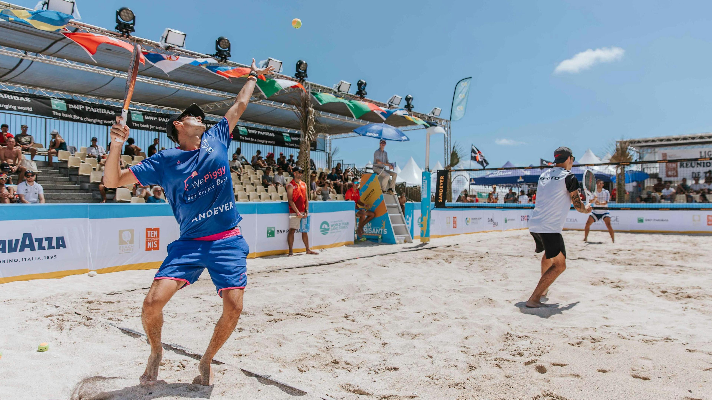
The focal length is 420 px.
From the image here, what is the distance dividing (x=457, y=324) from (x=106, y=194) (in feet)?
31.0

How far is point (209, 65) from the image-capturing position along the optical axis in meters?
11.0

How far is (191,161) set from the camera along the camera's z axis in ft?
7.98

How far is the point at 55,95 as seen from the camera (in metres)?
13.3

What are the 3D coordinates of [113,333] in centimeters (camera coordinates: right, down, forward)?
(-193, 106, 338)

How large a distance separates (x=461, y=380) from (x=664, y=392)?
110 cm

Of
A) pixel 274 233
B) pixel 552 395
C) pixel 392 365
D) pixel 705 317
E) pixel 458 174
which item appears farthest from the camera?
pixel 458 174

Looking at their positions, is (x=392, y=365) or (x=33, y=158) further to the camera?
(x=33, y=158)

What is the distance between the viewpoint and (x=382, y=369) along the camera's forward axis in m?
2.74

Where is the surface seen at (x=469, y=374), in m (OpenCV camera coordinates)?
(0.72, 1.10, 2.67)

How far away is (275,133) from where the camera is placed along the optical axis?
18.2 metres

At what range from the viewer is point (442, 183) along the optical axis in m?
13.0

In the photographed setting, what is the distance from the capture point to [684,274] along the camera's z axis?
588 cm

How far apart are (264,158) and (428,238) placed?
391 inches

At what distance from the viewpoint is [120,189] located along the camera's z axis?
377 inches

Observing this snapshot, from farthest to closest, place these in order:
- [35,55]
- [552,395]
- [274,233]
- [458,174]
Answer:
[458,174]
[35,55]
[274,233]
[552,395]

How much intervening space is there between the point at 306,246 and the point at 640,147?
3048cm

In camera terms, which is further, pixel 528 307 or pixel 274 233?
pixel 274 233

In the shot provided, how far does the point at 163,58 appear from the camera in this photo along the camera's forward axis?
9.84 metres

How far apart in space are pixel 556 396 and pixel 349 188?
8.36 metres

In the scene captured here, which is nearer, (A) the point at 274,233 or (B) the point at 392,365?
(B) the point at 392,365

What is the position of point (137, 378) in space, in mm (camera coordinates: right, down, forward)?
(-1299, 1062, 2523)

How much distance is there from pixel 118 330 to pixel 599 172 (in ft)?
67.1
